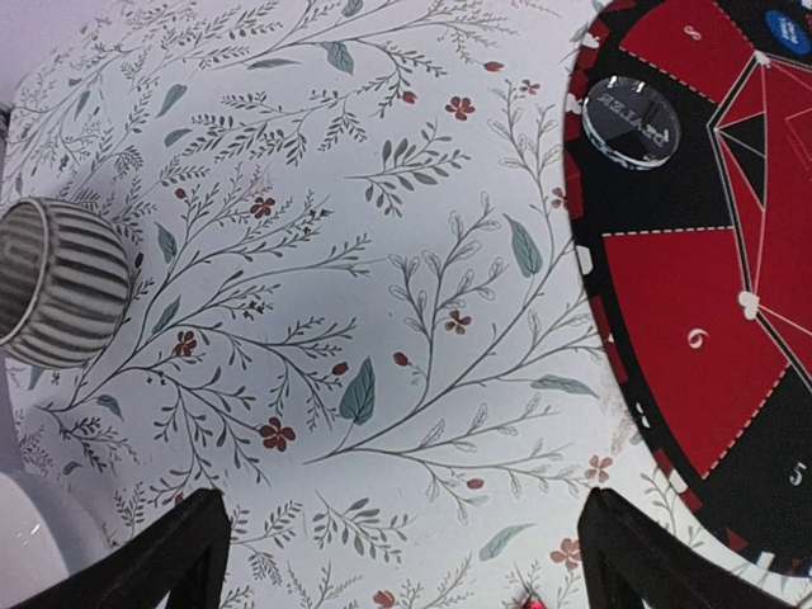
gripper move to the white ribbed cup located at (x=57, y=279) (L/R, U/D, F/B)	left 173 mm, then up 23 mm, then forward 94 mm
